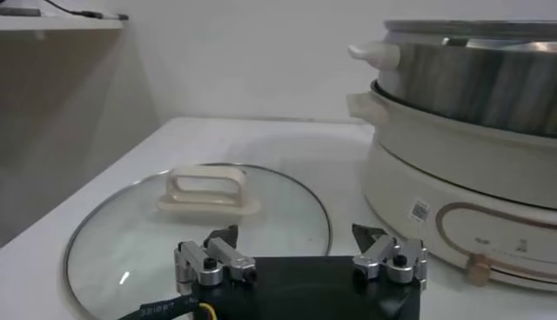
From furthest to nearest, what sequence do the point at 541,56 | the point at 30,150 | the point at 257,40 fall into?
1. the point at 30,150
2. the point at 257,40
3. the point at 541,56

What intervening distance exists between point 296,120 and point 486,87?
19.48 inches

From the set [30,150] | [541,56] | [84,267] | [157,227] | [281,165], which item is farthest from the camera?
[30,150]

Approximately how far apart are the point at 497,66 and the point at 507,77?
0.011 m

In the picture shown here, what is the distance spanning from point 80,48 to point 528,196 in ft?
2.756

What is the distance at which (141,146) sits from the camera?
53.7 cm

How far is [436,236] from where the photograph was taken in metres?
0.275

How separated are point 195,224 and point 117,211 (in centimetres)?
10.5

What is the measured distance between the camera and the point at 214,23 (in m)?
0.616

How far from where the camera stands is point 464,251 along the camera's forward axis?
260 millimetres

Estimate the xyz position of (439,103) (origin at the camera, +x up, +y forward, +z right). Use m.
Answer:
(0.050, 0.243, 0.135)

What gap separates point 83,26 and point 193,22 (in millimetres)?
207

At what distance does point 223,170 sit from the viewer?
309 millimetres

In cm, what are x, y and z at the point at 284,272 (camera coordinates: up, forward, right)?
(-6.1, 15.7, 0.2)

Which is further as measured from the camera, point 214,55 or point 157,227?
point 214,55

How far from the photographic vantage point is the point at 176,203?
0.325m

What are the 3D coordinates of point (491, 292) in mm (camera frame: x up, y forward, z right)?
(-121, 263, 196)

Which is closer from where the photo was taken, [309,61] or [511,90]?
[511,90]

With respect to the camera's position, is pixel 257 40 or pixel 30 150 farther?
pixel 30 150

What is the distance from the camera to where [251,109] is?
69.2cm

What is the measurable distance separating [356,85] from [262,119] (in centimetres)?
23.2

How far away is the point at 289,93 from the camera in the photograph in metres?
0.669

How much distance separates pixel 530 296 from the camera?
10.30 inches
